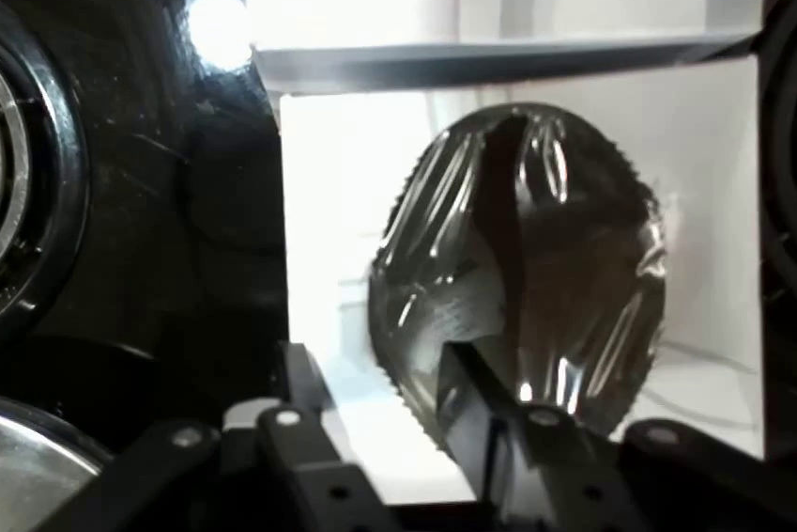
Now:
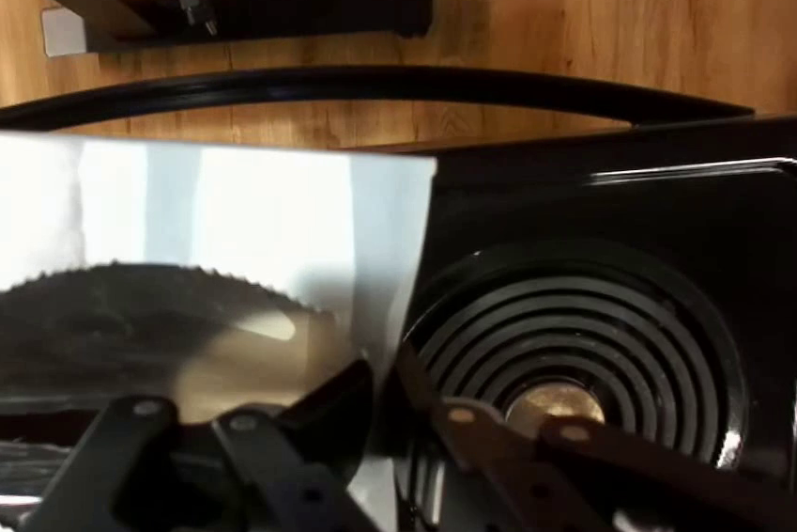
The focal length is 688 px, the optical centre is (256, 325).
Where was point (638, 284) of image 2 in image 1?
out of view
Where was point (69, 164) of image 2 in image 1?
out of view
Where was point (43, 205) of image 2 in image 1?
out of view
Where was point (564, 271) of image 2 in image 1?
out of view
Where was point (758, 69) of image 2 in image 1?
out of view
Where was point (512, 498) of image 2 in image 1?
on the gripper
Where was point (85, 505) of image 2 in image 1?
on the gripper
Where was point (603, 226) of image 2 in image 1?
out of view
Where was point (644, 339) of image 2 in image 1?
out of view
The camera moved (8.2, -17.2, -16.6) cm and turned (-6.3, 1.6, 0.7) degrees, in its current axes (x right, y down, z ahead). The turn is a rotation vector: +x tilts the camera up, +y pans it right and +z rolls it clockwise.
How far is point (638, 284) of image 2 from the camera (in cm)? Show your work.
Same point in image 1: out of view, so can't triangulate
Estimated depth ≈ 41.2 cm
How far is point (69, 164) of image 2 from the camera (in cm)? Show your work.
Same point in image 1: out of view, so can't triangulate
Estimated depth ≈ 14.0 cm
